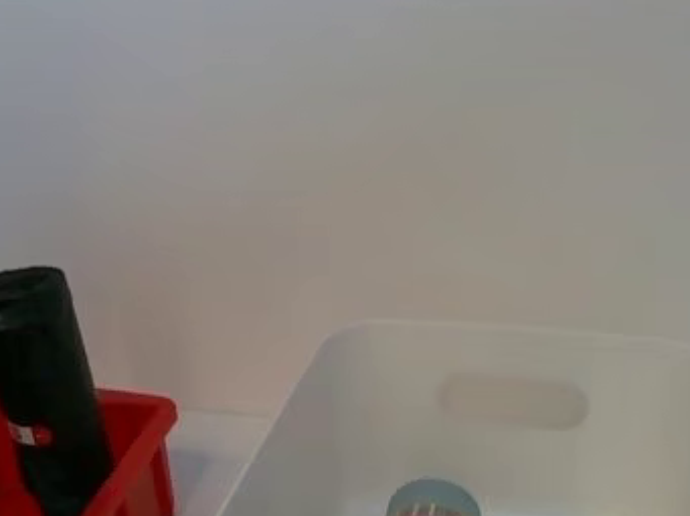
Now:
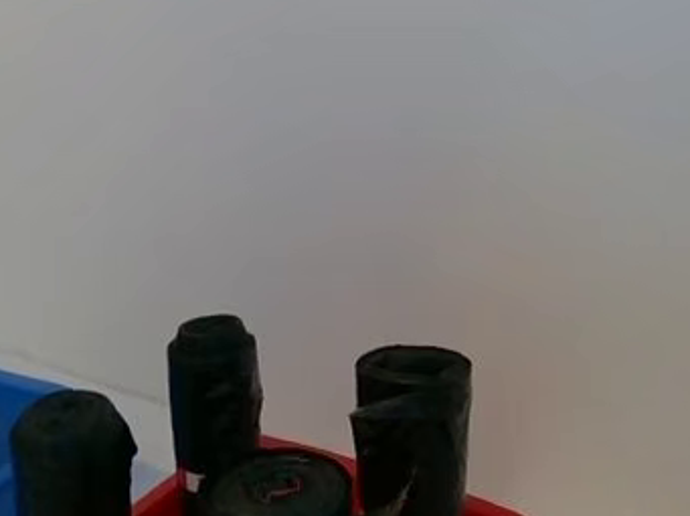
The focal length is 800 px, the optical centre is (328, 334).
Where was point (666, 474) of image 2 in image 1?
[302, 343]
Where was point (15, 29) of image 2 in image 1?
out of view
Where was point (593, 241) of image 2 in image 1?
[195, 156]
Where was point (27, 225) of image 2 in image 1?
out of view
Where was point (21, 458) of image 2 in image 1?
out of view
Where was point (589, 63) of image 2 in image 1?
[151, 1]
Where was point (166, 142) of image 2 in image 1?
out of view
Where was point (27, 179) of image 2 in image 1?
out of view
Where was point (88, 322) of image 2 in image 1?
out of view
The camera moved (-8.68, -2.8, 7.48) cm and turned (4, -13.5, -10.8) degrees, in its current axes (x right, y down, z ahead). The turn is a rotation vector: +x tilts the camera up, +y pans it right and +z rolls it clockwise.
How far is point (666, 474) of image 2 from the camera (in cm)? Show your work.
Match in image 1: (302, 343)
Lens distortion: small
With the camera's turn undone = (302, 343) rotated by (-4, 13.5, 10.8) degrees = (485, 413)
Disparity in x = 485 - 666 = -181 px
Pixels from centre = 485 - 328 = 157 px
Depth = (focal length * move right - pixels from centre * move ahead) / disparity = (800 * (-8.68) - 157 * 7.48) / (-181) = (-6944 - 1174.36) / (-181) = -8118.36 / (-181) = 44.9 cm
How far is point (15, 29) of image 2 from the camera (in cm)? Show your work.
Match in image 1: out of view, so can't triangulate
Depth ≈ 56.9 cm
